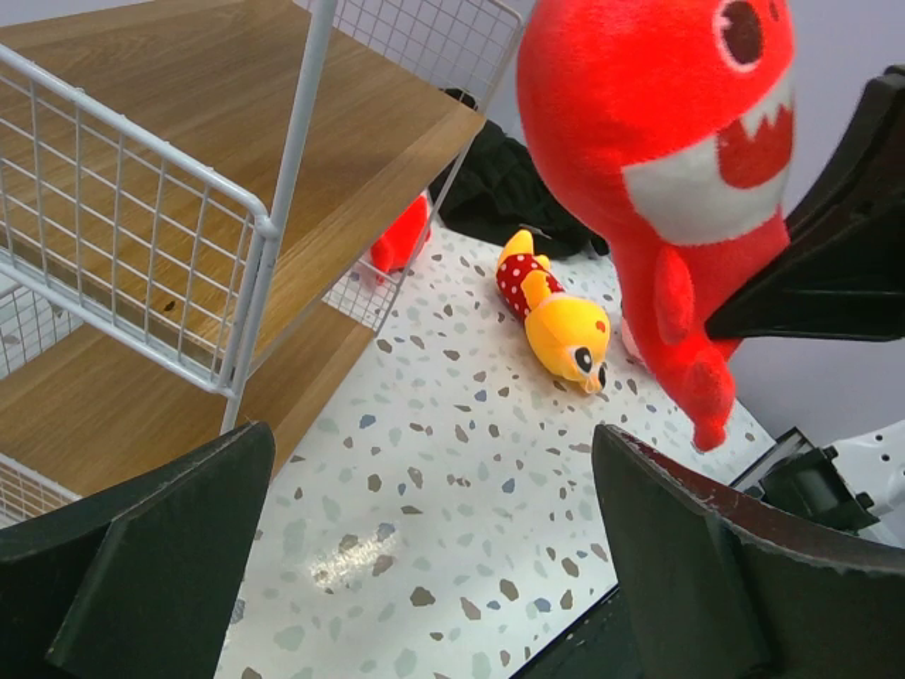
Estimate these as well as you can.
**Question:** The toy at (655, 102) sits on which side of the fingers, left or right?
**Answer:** right

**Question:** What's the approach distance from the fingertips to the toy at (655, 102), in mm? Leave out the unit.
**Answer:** 92

